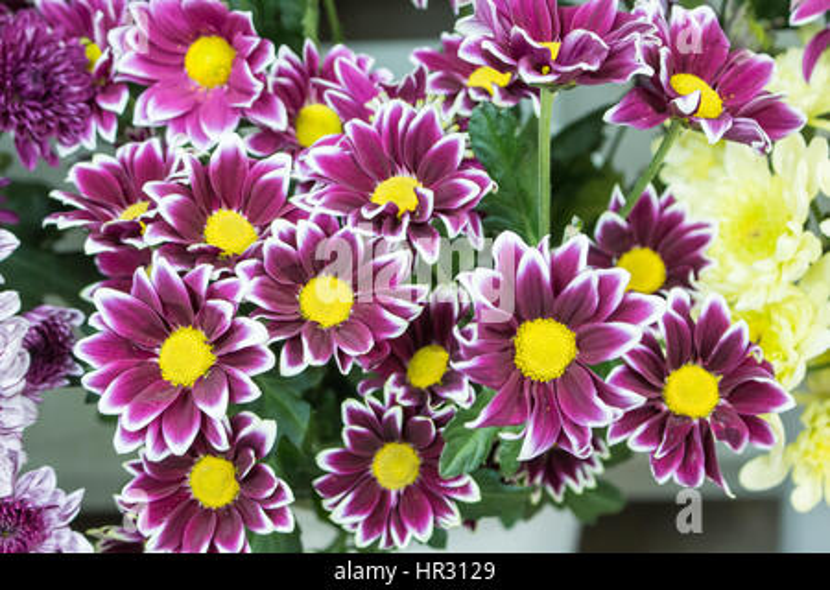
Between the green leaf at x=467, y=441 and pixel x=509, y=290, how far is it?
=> 52 millimetres
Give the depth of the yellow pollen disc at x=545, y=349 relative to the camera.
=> 354 millimetres
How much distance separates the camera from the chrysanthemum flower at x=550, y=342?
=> 354 millimetres
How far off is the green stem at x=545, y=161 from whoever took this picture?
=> 367 millimetres
